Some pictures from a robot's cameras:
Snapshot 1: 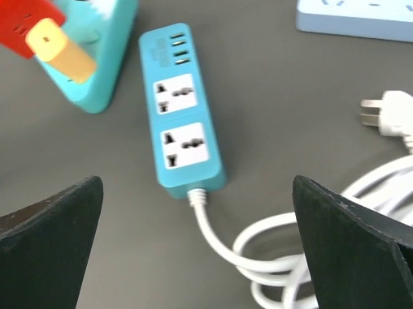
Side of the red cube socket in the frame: left.
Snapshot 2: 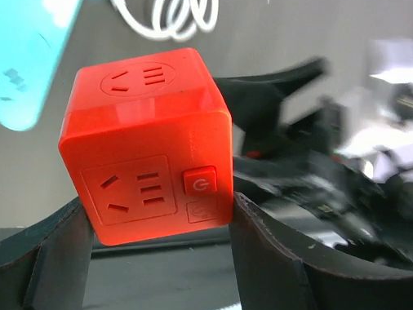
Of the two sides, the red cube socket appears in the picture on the left.
